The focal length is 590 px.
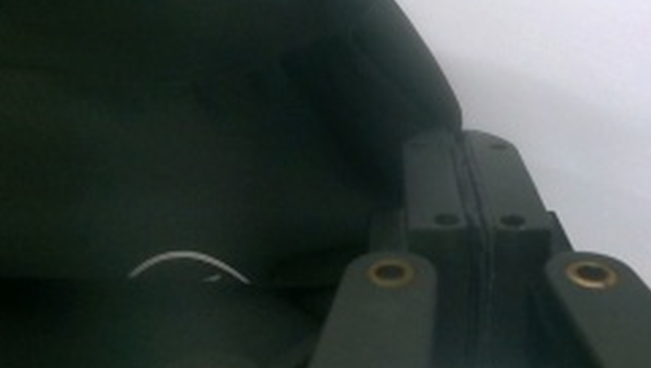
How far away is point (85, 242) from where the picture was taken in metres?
0.162

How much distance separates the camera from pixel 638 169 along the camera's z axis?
15.0 cm

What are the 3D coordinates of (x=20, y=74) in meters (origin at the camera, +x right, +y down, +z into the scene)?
(-0.094, -0.035, 0.194)

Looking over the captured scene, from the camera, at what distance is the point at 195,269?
154 mm

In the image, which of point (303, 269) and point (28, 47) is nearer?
point (303, 269)

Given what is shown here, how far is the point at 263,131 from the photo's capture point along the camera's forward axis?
175 mm

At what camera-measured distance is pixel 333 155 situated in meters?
0.166

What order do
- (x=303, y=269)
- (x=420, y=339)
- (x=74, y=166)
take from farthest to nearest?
(x=74, y=166) → (x=303, y=269) → (x=420, y=339)

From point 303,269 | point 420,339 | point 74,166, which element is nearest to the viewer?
point 420,339

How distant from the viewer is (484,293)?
81mm

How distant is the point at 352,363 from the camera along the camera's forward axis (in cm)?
5.9

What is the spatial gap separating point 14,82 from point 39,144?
0.027 m

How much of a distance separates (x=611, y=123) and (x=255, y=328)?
0.367 feet

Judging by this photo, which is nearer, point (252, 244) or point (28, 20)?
point (252, 244)

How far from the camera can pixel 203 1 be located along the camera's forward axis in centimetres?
19.5

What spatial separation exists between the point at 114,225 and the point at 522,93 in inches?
4.77

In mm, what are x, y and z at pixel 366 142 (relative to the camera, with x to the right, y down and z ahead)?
(12, -12, 162)

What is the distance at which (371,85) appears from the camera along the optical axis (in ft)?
0.547

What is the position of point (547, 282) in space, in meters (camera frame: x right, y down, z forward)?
(0.027, 0.012, 0.069)

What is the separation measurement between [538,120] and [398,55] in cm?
4.6

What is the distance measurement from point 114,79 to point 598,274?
163 millimetres

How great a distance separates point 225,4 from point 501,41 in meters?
0.091

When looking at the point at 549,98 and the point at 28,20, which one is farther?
the point at 28,20
